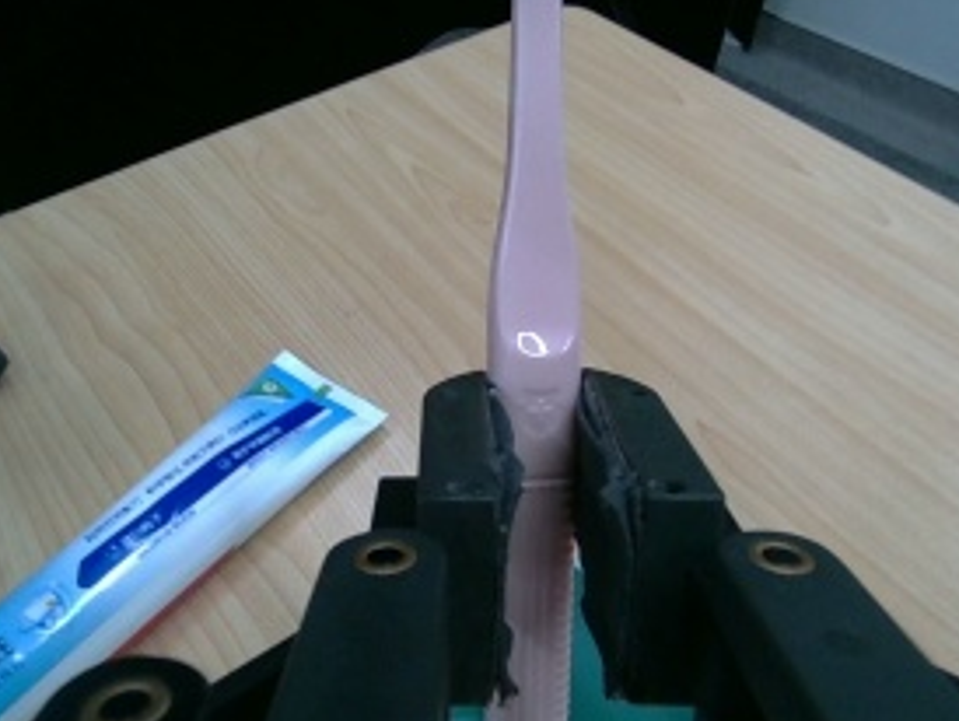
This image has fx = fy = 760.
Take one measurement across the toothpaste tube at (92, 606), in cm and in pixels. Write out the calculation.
Actual span ≈ 3.5 cm
Opposite edges: (52, 560), (123, 642)
Span in pixels = √((123 − 52)² + (642 − 560)²) = 108 px
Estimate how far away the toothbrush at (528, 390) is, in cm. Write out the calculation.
Actual span ≈ 1.0 cm
Opposite edges: (498, 390), (575, 390)
Span in pixels = 575 − 498 = 77 px
Distance from the camera = focal length × actual span ÷ span in pixels = 760 × 1.0 ÷ 77 = 9.9 cm
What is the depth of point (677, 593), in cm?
7.7
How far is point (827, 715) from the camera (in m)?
0.052
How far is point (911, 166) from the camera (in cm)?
145.7
